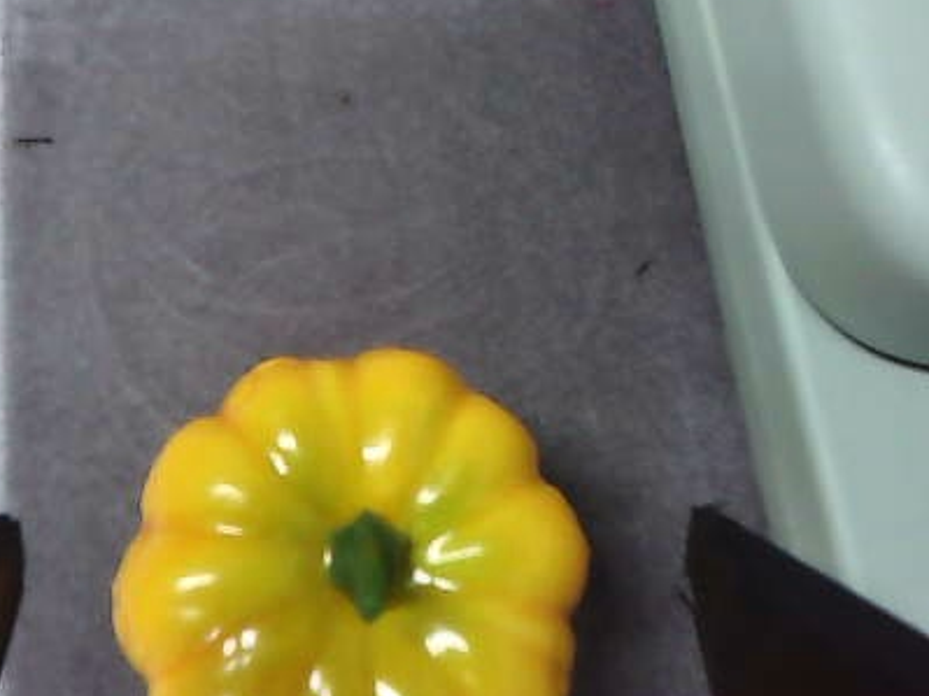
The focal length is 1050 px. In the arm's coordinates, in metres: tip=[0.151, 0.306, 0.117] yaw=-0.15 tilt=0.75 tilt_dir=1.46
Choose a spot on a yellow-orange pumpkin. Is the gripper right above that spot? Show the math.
Yellow-orange pumpkin: at (352, 590)
Going straight down, the gripper lands at: (366, 584)
Gap right in the image: about -0.002 m
Gap up in the image: about 0.000 m
Image right, in the arm's axes = (cos(yaw), sin(yaw)) = (cos(-0.15), sin(-0.15)) = (0.989, -0.149)
Image up, in the arm's axes = (-sin(yaw), cos(yaw)) = (0.149, 0.989)
Move = gap right * image right + gap up * image up = -0.002 * (0.989, -0.149) + 0.000 * (0.149, 0.989) = (-0.002, 0.000) m
New position = tip + move = (0.151, 0.306) + (-0.002, 0.000) = (0.149, 0.306) m
Distance to move = sqrt((-0.002)^2 + 0.000^2) = 0.002 m
Lined up (within 0.02 m)? 0.002 < 0.02, so yes
